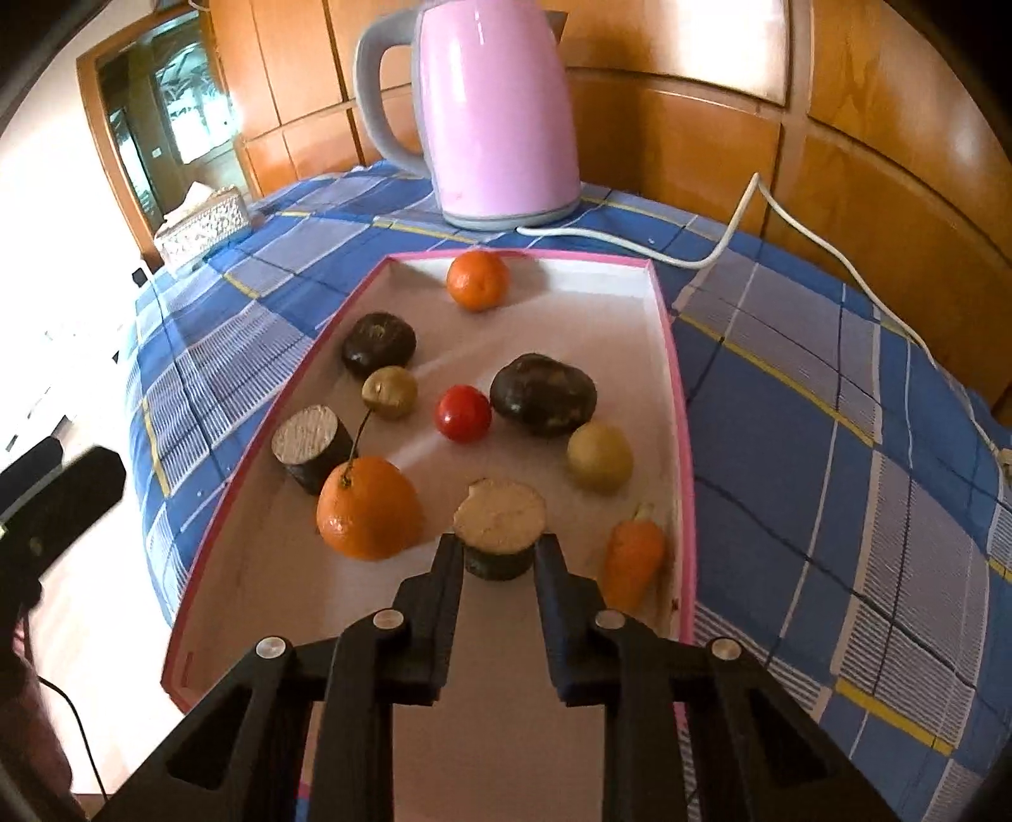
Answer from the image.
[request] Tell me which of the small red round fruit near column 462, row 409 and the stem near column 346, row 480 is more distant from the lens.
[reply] The small red round fruit lies farther out.
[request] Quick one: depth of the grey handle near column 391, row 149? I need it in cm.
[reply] Estimated at 29 centimetres.
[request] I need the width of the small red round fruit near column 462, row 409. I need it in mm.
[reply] Looks like 25 millimetres.
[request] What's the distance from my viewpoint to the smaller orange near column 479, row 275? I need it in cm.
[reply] Depth: 22 centimetres.
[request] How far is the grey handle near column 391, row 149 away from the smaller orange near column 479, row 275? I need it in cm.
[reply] About 21 centimetres, straight-line.
